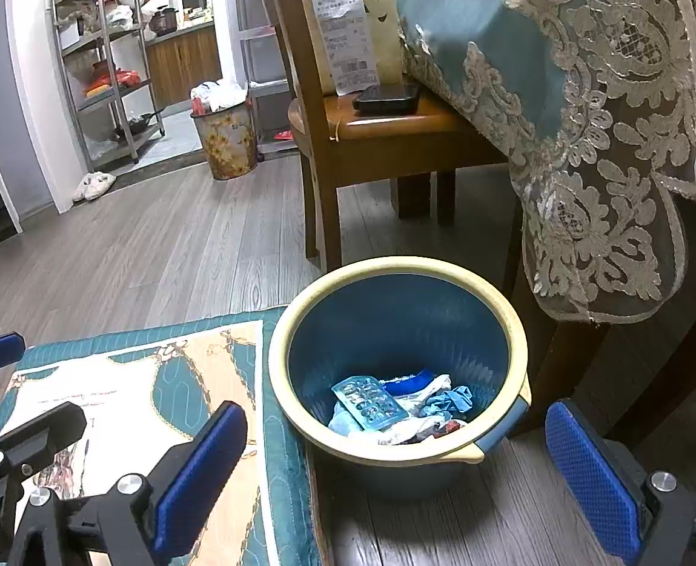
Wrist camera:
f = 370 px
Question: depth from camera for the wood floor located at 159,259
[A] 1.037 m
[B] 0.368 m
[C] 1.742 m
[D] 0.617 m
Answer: A

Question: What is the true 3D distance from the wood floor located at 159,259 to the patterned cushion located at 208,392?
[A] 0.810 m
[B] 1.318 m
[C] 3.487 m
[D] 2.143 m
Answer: A

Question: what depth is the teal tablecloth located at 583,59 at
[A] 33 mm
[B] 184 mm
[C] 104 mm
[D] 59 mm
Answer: B

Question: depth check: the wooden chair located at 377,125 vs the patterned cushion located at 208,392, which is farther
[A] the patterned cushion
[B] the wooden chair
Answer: B

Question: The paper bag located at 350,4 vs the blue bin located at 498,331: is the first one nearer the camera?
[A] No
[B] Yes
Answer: A

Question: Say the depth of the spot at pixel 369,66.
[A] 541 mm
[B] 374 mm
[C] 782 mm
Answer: A

